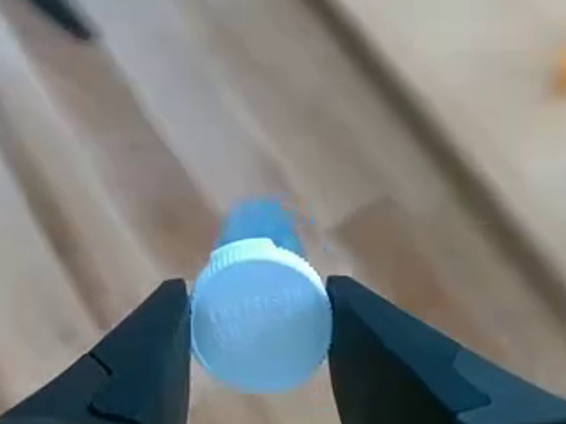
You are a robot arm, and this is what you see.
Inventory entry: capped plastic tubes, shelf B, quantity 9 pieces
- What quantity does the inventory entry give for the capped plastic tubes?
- The entry gives a quantity of 9 pieces.
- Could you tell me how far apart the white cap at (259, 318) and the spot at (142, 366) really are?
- Close to 34 millimeters.
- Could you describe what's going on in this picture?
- A dark two-fingered gripper has a pale-capped blue container between its fingers, seen from the cap end. Behind it is a blurry wood-grained surface with light and brown streaks. A dark object and a small orange patch are partly visible near the upper edges.
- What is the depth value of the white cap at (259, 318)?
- Depth: 100 millimeters.
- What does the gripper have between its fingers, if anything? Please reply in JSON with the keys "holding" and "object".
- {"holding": true, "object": "blue container with a pale round cap"}
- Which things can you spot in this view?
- I can see two dark gripper fingers, a blue container with a pale cap, a wood-grained surface, a blurry dark object and an orange patch.
